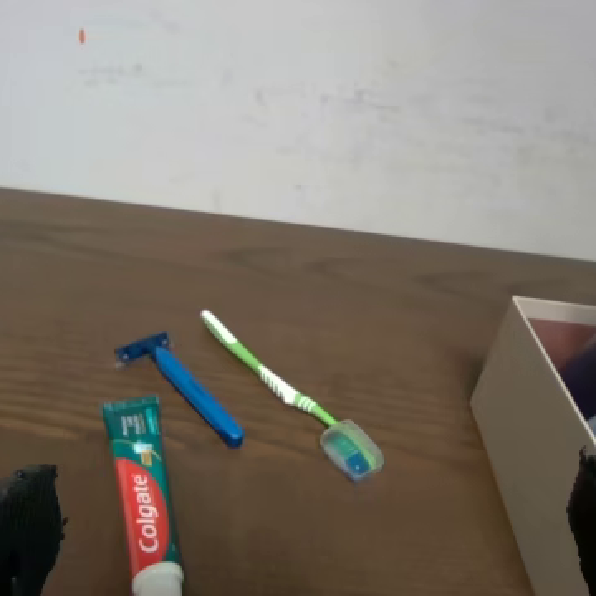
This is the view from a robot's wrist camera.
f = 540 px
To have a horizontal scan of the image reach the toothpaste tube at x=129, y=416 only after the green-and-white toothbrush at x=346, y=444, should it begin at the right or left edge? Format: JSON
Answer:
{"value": "right"}
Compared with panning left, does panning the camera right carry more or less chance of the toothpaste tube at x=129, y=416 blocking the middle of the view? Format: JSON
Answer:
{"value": "less"}
